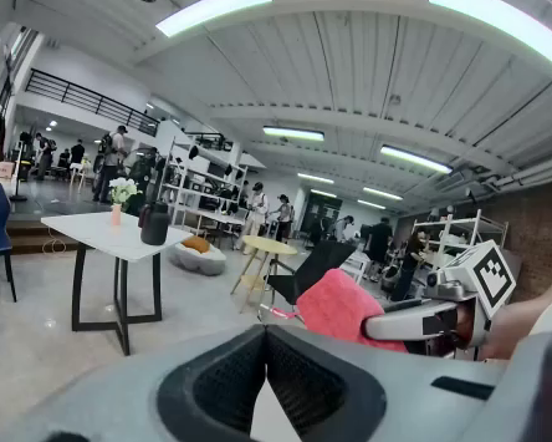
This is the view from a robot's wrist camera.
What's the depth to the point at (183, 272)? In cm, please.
220.4 cm
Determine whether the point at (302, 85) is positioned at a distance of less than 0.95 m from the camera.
no
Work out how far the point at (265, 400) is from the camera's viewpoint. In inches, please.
34.9 in
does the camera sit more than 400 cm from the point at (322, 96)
no
